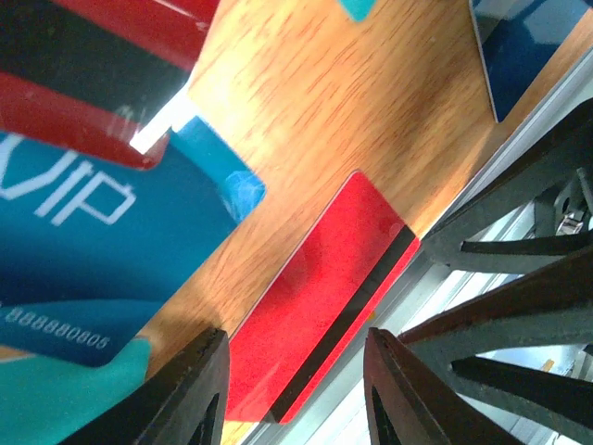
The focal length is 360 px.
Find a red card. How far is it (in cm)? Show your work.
Location: (355, 252)
Edges: (231, 419), (389, 206)
Span in the image = sqrt((389 - 231)^2 + (419 - 206)^2) = 265 px
True span: about 8.5 cm
Depth = focal length * true span / span in the image = 360 * 8.5 / 265 = 11.5 cm
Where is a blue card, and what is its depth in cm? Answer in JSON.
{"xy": [102, 236], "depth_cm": 6.4}
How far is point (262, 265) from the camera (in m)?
0.094
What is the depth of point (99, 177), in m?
0.059
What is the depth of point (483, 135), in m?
0.131
